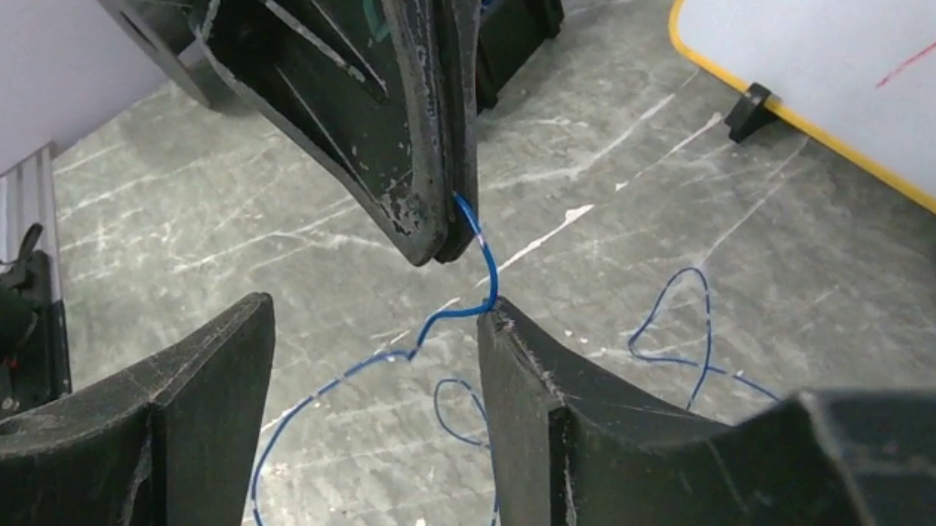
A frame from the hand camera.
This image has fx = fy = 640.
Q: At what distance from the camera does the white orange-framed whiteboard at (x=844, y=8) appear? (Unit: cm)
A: About 36.7 cm.
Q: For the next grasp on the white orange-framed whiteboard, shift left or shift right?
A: Right.
